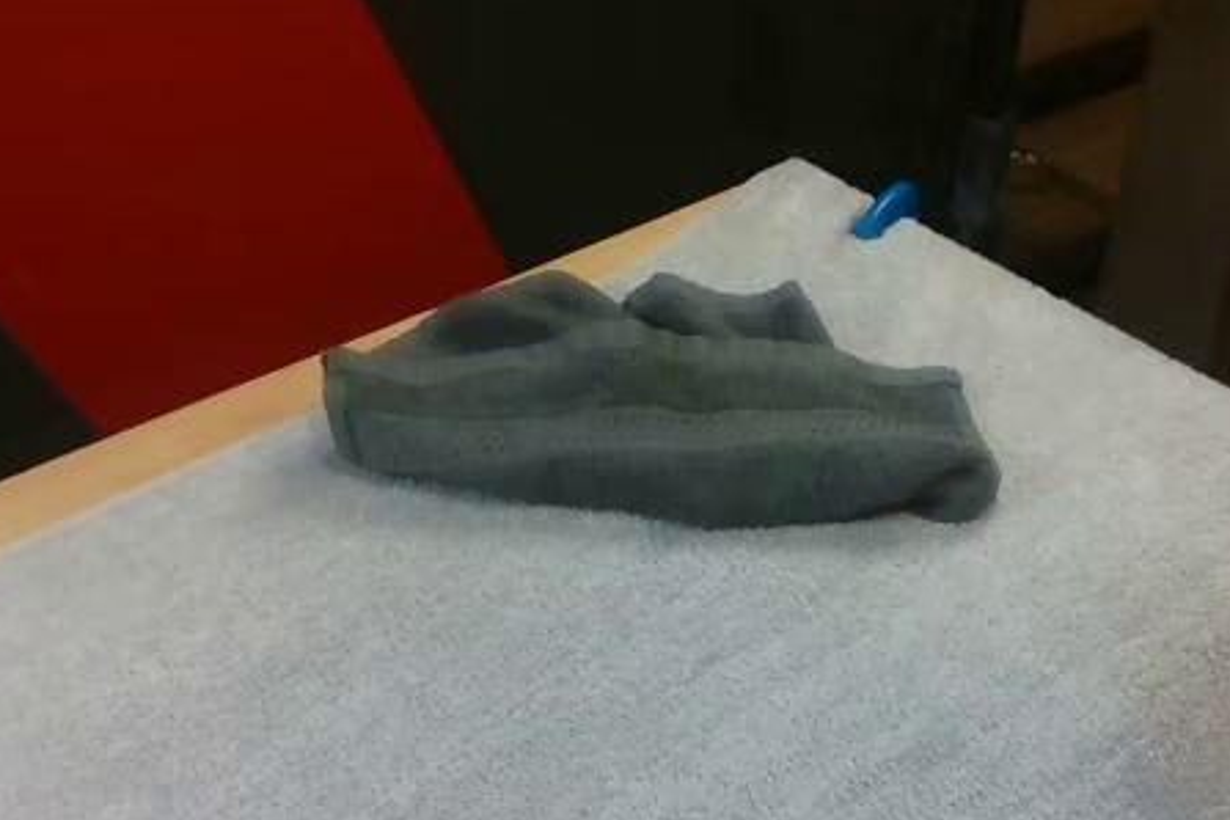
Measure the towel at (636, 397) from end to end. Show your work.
Physical size ≈ 26.8 cm
Edge pixels: (324, 376), (970, 420)
Size in pixels = √((970 - 324)² + (420 - 376)²) = 647 px
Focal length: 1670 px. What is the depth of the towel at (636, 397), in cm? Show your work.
Distance from the camera = focal length × physical size / size in pixels = 1670 × 26.8 / 647 = 69.2 cm
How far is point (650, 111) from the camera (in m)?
1.18
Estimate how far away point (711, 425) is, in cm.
67.5
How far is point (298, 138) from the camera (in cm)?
100.2
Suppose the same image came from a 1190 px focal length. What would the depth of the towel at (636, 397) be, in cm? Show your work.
Distance from the camera = focal length × physical size / size in pixels = 1190 × 26.8 / 647 = 49.3 cm
